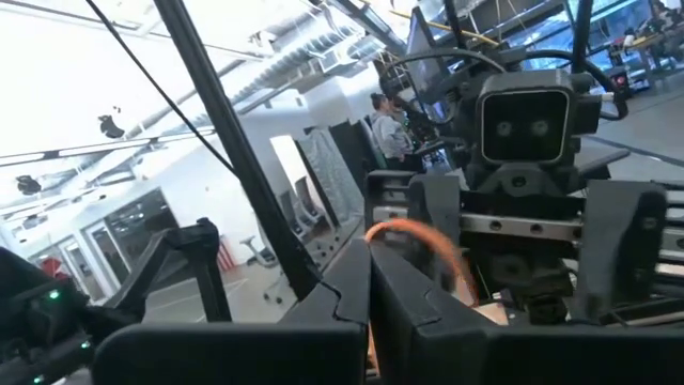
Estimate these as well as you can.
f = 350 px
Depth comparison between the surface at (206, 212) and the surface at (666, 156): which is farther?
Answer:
The surface at (206, 212)
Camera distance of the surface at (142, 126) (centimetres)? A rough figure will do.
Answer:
449 cm
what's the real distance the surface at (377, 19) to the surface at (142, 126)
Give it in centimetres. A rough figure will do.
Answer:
339 cm
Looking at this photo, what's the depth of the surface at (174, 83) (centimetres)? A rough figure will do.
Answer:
408 cm
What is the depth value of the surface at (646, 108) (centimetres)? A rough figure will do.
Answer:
467 cm
